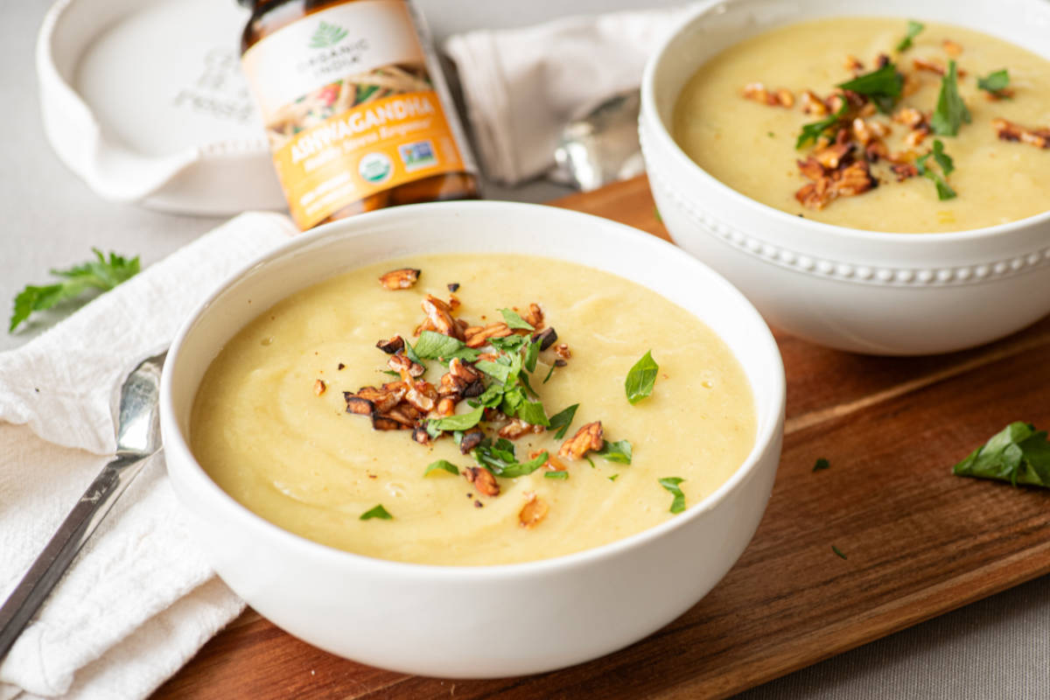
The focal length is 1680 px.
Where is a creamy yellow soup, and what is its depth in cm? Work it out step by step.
Position in the image: (442, 507)
Edges: (194, 423), (752, 406)
Span in pixels = √((752 - 194)² + (423 - 406)²) = 558 px
Actual span ≈ 14.3 cm
Depth = focal length × actual span / span in pixels = 1680 × 14.3 / 558 = 43.1 cm
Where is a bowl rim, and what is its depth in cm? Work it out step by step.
Position in the image: (479, 570)
Edges: (161, 415), (782, 394)
Span in pixels = √((782 - 161)² + (415 - 394)²) = 621 px
Actual span ≈ 14.8 cm
Depth = focal length × actual span / span in pixels = 1680 × 14.8 / 621 = 40.0 cm
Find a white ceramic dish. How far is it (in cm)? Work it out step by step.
Position in the image: (505, 592)
Edges: (173, 479), (773, 466)
Span in pixels = √((773 - 173)² + (479 - 466)²) = 600 px
Actual span ≈ 14.2 cm
Depth = focal length × actual span / span in pixels = 1680 × 14.2 / 600 = 39.8 cm
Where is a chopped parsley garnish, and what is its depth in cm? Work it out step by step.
Position in the image: (73, 284)
Edges: (11, 311), (137, 257)
Span in pixels = √((137 - 11)² + (311 - 257)²) = 137 px
Actual span ≈ 4.7 cm
Depth = focal length × actual span / span in pixels = 1680 × 4.7 / 137 = 57.6 cm
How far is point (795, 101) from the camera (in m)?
0.555
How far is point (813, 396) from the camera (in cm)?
52.7
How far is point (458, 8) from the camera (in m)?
0.783
